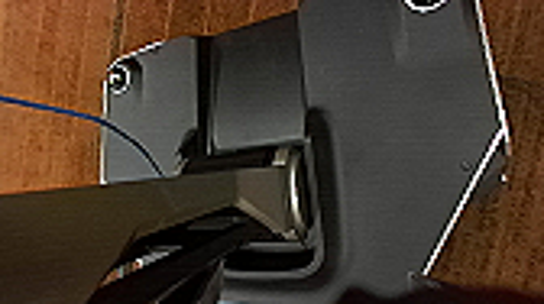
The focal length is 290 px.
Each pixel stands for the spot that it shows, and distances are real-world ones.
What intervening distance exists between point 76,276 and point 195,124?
383 mm

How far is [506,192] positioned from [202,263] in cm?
62.7

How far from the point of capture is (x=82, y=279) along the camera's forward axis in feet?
0.408

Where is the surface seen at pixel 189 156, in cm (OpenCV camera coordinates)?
(-13.3, 0.8, 47.8)

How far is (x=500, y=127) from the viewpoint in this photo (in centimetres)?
33.1

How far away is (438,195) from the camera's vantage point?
344 mm

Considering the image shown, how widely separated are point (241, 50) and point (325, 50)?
174mm

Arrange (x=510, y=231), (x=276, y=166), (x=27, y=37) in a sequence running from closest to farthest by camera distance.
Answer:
(x=276, y=166)
(x=510, y=231)
(x=27, y=37)

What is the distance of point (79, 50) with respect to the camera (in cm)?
99.5

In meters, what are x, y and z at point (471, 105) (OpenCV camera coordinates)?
(0.237, -0.056, 0.347)

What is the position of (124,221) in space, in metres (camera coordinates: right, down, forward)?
(-0.074, 0.036, 0.149)

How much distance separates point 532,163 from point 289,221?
20.57 inches

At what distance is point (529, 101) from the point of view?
21.57 inches

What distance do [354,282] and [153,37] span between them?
2.804ft

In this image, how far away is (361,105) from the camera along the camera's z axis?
39.0cm

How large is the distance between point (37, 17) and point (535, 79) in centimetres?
149.8

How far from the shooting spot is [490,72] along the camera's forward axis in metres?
0.344

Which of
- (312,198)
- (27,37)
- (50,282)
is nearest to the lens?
(50,282)

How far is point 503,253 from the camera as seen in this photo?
569 millimetres

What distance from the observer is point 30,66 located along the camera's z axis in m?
1.094

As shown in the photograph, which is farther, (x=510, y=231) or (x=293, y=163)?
(x=510, y=231)

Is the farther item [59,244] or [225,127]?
[225,127]
